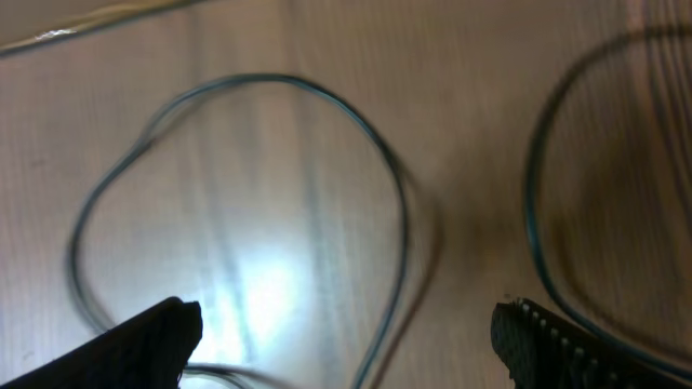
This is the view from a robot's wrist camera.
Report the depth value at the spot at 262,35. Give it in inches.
9.0
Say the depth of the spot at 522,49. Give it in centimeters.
20.1
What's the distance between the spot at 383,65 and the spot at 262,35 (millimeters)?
83
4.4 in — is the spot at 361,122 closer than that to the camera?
no
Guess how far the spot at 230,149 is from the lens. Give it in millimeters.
229
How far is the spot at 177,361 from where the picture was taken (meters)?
0.090
